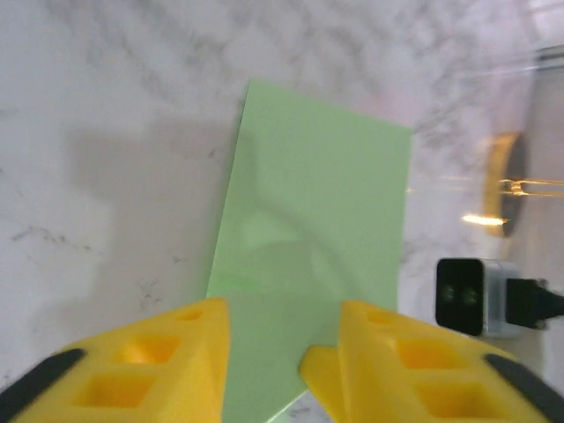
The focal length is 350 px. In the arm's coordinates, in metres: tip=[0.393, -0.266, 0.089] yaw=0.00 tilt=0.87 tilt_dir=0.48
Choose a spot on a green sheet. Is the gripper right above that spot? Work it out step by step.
Green sheet: pixel (312, 220)
Going straight down, the gripper lands at: (155, 258)
Offset right in the picture ~ 0.067 m
Offset up in the picture ~ 0.012 m
Picture right, in the arm's axes = (cos(yaw), sin(yaw)) = (cos(0.00), sin(0.00)) = (1.000, 0.000)
Picture up, in the arm's axes = (-sin(yaw), cos(yaw)) = (0.000, 1.000)
Move = offset right * picture right + offset up * picture up = 0.067 * (1.000, 0.000) + 0.012 * (0.000, 1.000) = (0.067, 0.012) m
Target = tip + move = (0.393, -0.266) + (0.067, 0.012) = (0.460, -0.254) m
Distance to move = sqrt(0.067**2 + 0.012**2) = 0.068 m
Lined up (within 0.02 m)? 0.068 >= 0.02, so no
